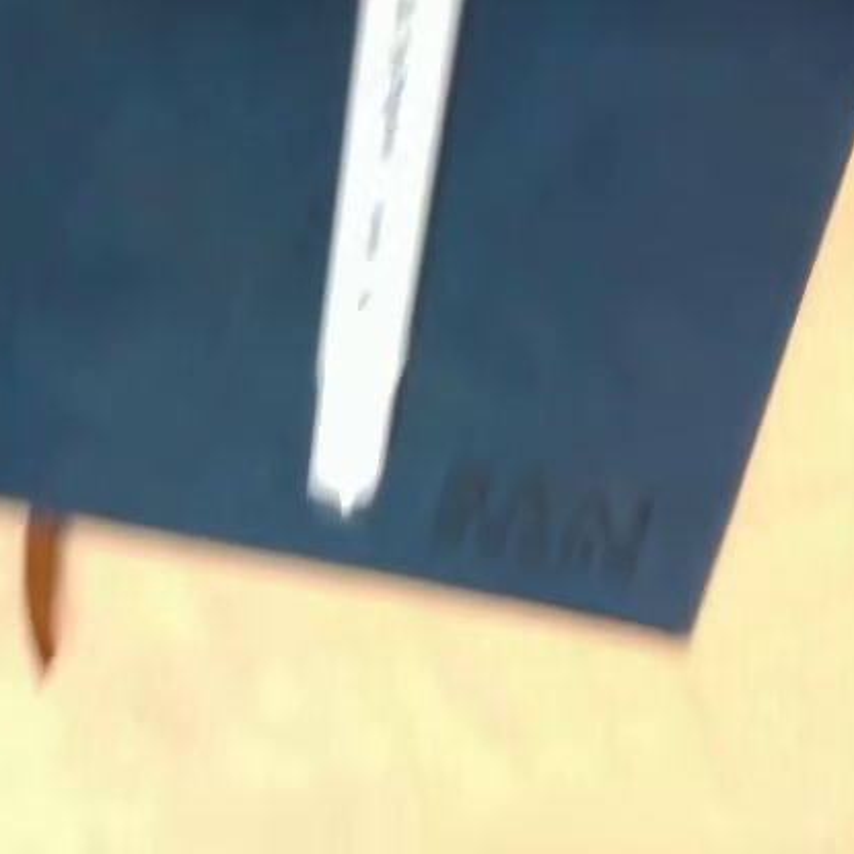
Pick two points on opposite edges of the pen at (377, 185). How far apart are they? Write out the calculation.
Actual span ~ 1.6 cm
Endpoints: (340, 180), (430, 194)
Span in pixels = sqrt((430 - 340)**2 + (194 - 180)**2) = 91 px
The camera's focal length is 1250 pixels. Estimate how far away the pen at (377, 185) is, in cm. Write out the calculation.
Distance from the camera = focal length * actual span / span in pixels = 1250 * 1.6 / 91 = 22.0 cm
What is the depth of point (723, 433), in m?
0.237
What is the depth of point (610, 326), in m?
0.231
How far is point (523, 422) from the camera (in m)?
0.241
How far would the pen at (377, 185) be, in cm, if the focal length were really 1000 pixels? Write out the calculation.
Distance from the camera = focal length * actual span / span in pixels = 1000 * 1.6 / 91 = 17.6 cm
